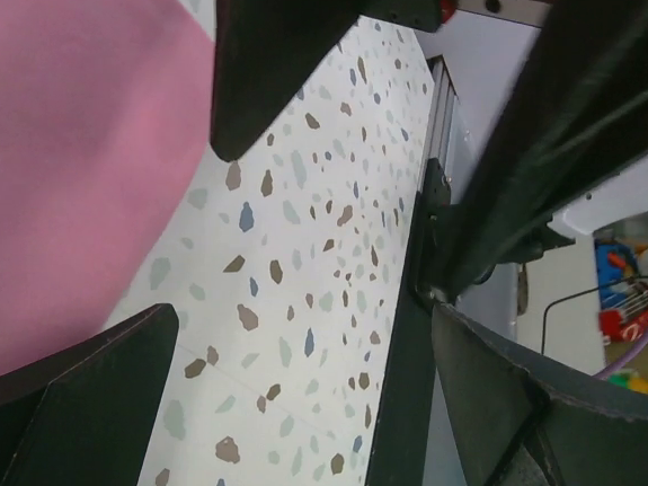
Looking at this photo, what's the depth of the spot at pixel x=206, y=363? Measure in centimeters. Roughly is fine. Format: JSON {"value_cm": 23}
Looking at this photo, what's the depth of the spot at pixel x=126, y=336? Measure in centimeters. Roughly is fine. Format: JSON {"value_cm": 11}
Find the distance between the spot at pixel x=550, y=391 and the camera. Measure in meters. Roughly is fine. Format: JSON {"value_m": 0.08}
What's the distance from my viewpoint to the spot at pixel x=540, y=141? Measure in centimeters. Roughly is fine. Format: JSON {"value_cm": 8}
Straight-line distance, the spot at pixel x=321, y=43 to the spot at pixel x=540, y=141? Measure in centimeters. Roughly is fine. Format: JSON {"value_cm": 11}
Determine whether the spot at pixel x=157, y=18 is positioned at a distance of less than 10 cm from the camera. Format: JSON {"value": false}
